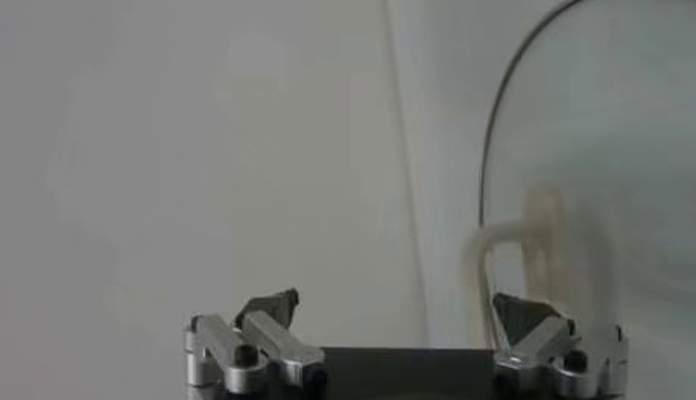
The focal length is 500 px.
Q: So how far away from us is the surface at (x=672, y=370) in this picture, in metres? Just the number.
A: 0.203
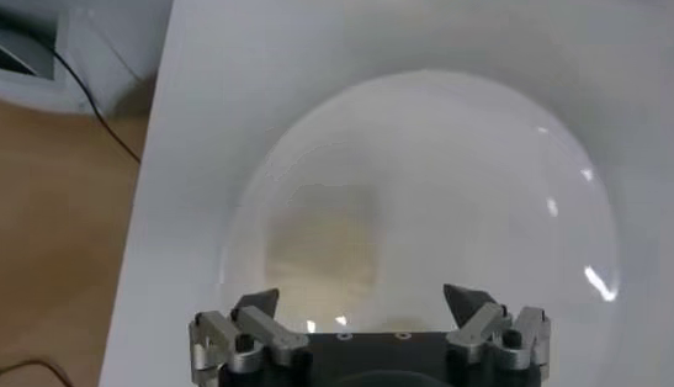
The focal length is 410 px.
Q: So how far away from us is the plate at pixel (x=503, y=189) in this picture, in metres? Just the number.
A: 0.320
